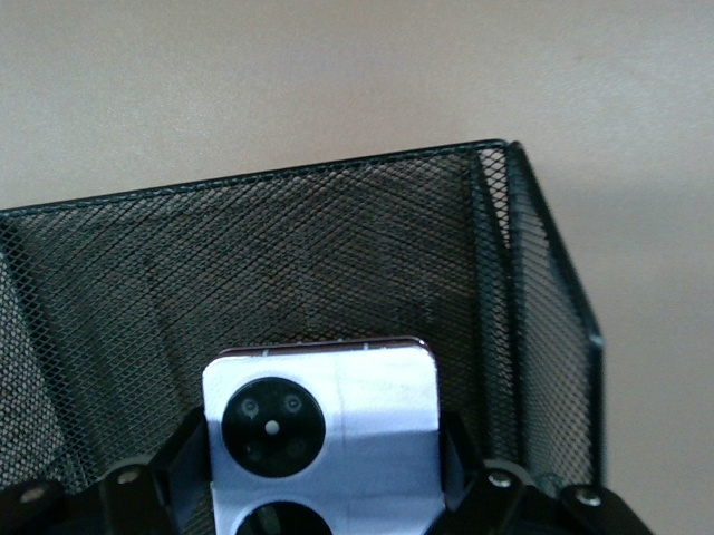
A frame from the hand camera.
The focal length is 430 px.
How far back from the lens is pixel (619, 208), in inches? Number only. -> 8.7
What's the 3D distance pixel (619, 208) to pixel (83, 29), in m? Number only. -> 0.277
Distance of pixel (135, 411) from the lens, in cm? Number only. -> 24.4
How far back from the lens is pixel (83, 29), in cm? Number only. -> 20.1
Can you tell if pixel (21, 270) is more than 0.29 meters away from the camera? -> no
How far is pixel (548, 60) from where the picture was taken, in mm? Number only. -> 204
